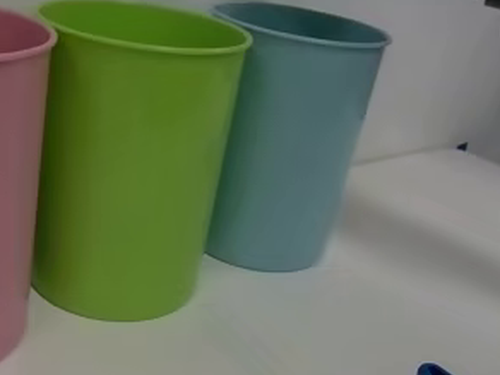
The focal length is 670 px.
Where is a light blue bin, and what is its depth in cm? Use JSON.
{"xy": [303, 96], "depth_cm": 53.7}
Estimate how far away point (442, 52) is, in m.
0.926
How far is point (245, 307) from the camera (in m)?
0.564
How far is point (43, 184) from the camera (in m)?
0.492
